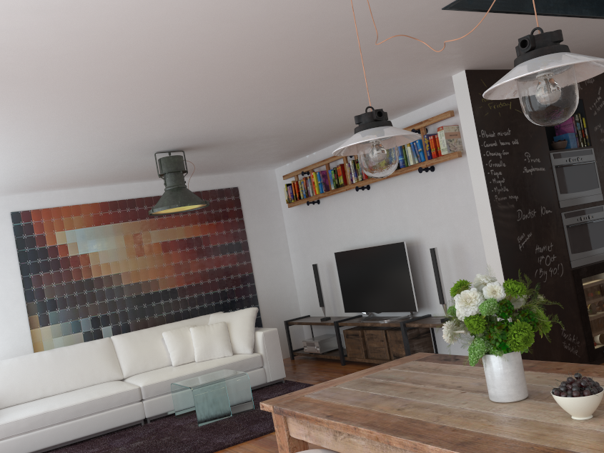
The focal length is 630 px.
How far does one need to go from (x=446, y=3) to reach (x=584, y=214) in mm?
2839

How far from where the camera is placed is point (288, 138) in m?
6.48

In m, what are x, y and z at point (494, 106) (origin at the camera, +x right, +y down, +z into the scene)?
(1.50, -0.94, 5.02)

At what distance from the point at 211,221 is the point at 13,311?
2538 millimetres

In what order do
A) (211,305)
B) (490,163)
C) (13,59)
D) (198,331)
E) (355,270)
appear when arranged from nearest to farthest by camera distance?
1. (13,59)
2. (490,163)
3. (198,331)
4. (355,270)
5. (211,305)

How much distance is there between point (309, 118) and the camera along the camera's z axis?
568cm

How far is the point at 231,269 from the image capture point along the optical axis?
8.05 m

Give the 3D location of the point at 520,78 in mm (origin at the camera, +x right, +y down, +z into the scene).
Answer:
(659, -444, 1937)

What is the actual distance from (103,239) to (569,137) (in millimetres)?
4982

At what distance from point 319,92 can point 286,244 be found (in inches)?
156

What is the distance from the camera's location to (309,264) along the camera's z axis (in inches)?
321

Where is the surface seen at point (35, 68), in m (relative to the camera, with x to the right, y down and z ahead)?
(-1.35, -0.80, 3.18)

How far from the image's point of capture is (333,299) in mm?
7803

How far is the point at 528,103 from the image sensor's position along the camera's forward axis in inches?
75.7

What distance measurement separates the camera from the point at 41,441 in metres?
5.35

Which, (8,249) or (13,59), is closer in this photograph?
(13,59)

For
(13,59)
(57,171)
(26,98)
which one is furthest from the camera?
(57,171)

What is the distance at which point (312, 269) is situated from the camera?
26.6 feet

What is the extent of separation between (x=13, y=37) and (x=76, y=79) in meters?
0.71

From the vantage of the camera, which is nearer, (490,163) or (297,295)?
(490,163)

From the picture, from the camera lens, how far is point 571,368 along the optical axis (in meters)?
2.48

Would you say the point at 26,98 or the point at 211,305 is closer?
the point at 26,98

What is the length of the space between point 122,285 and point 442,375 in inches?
209
